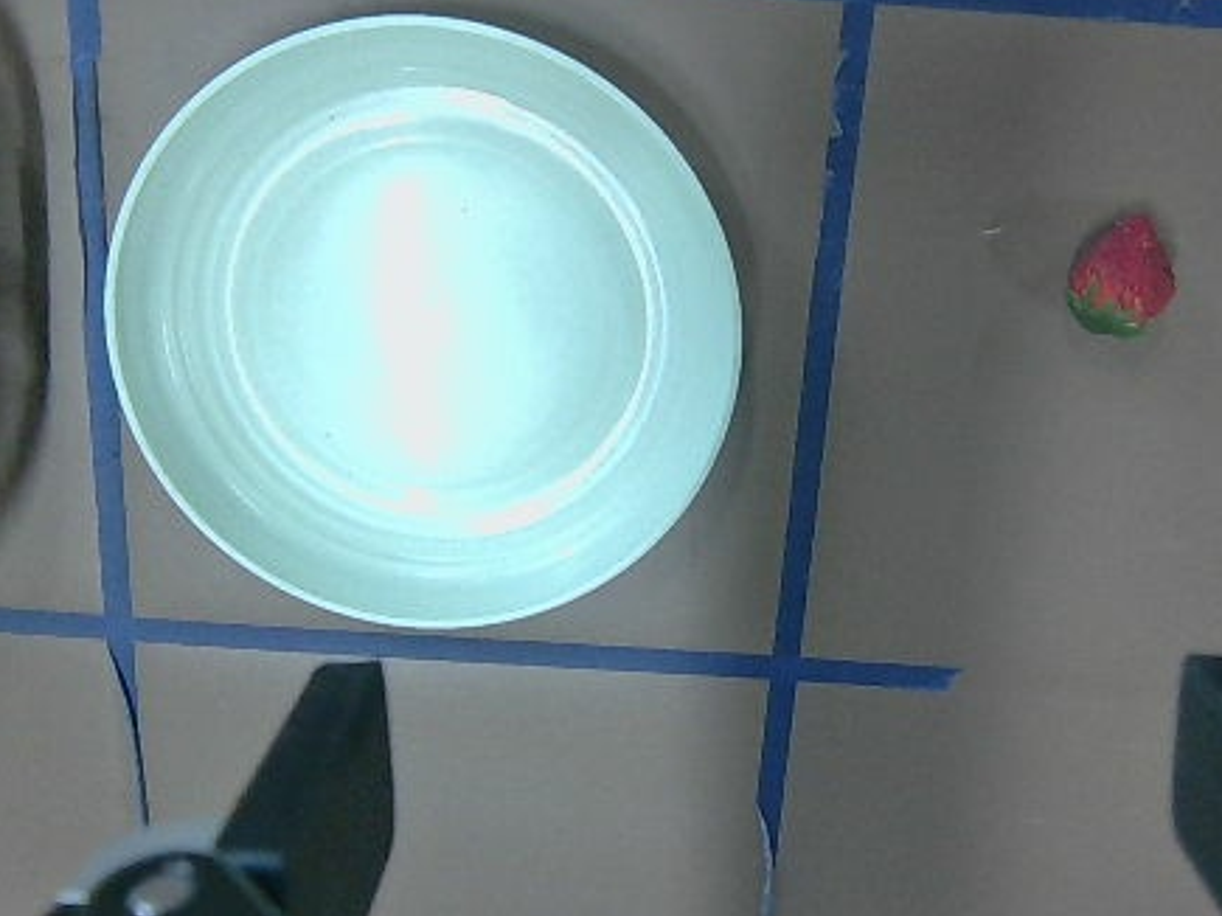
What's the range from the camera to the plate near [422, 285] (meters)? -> 0.421
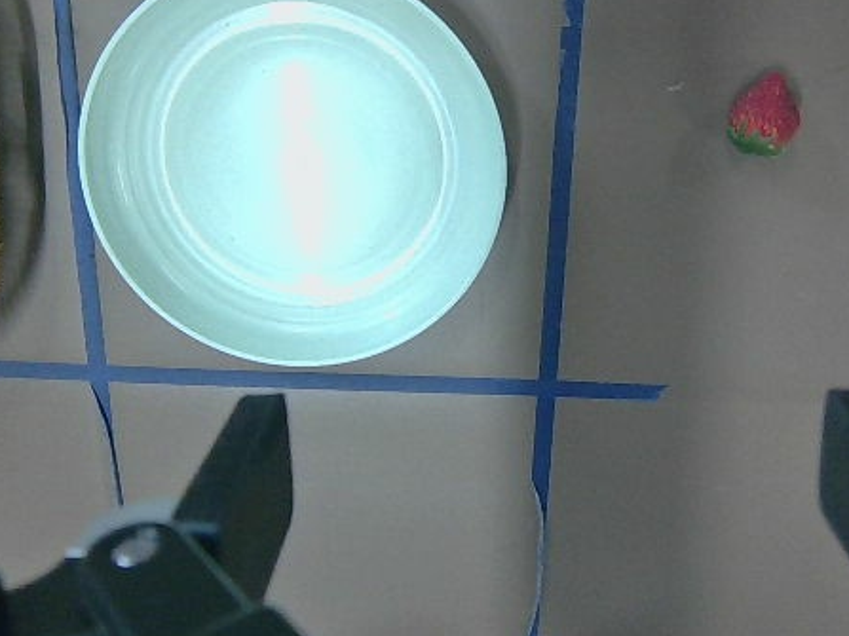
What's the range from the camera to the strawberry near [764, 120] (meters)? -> 0.401
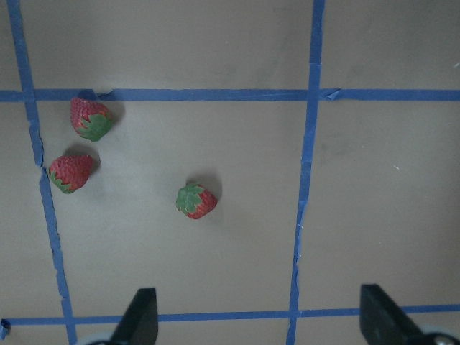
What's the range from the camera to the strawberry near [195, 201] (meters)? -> 0.286
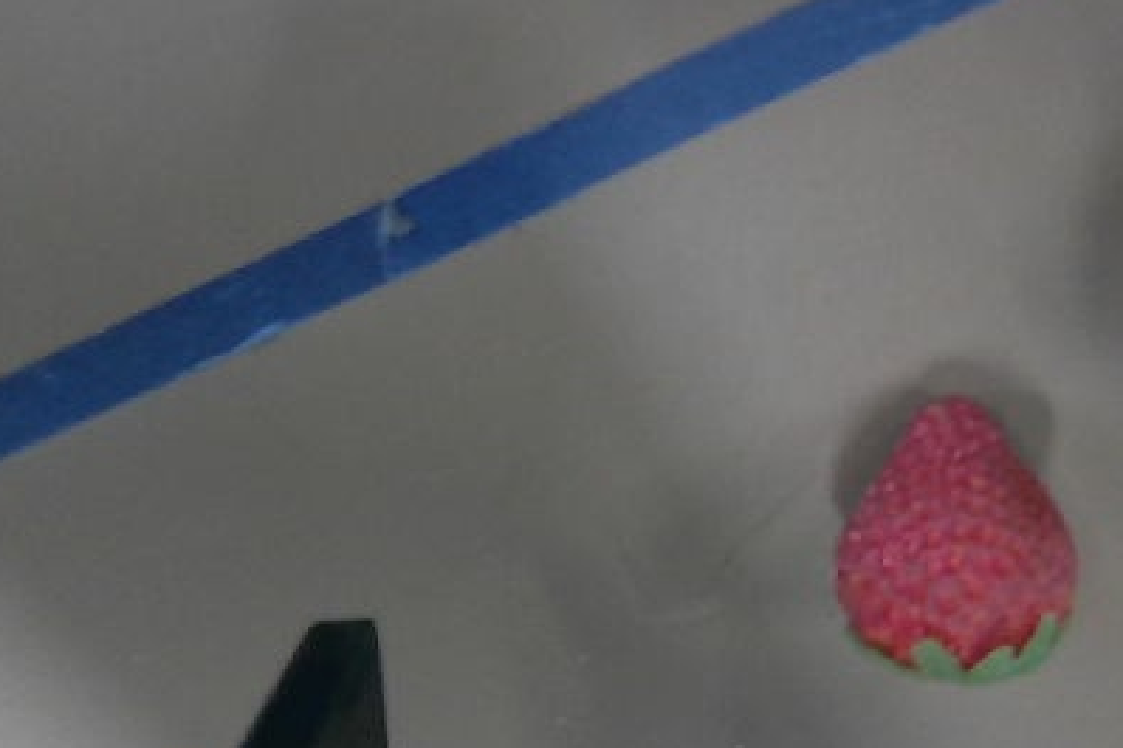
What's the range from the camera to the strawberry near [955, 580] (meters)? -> 0.165
